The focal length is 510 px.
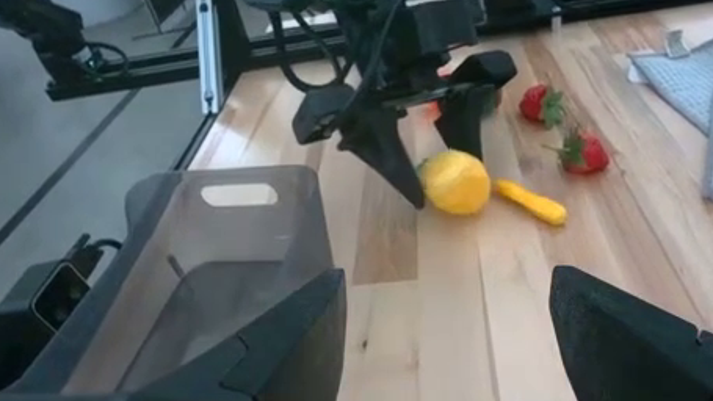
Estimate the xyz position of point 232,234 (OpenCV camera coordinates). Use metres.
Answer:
(-0.090, 0.025, 0.383)

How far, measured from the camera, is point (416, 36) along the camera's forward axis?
344 millimetres

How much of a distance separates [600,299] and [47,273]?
1.216ft

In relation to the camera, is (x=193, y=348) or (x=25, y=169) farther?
(x=25, y=169)

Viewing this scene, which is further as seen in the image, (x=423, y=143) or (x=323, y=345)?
(x=423, y=143)

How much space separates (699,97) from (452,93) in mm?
237

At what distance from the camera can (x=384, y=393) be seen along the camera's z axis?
0.939ft

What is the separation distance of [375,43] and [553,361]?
0.245 metres

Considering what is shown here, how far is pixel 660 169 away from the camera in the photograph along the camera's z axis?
377 millimetres

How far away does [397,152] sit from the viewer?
0.364 m

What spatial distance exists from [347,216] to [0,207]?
244.4 centimetres

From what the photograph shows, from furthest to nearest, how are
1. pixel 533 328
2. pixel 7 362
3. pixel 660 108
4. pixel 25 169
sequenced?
pixel 25 169 > pixel 660 108 > pixel 7 362 > pixel 533 328

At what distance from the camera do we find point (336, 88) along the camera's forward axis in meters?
0.347

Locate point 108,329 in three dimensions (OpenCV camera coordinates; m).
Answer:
(-0.163, 0.086, 0.351)

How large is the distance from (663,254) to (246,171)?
280mm

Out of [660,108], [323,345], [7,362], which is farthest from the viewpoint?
[660,108]

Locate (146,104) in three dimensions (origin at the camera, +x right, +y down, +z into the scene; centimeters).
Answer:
(-29.5, -13.6, 74.6)

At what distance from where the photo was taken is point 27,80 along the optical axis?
11.756 feet

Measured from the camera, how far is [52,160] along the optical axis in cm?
259.4

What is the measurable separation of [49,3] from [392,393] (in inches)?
26.91

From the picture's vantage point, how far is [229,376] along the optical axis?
64 mm

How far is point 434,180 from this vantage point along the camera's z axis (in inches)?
14.16

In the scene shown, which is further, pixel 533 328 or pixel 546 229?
pixel 546 229
